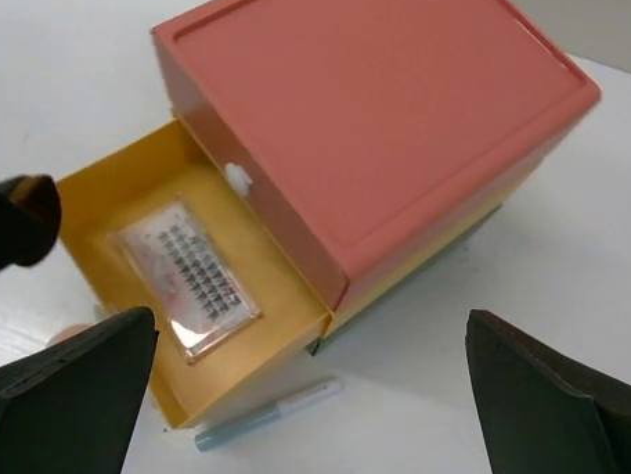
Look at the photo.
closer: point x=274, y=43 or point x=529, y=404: Point x=529, y=404.
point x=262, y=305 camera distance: 40 centimeters.
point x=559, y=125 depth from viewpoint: 31 centimeters.
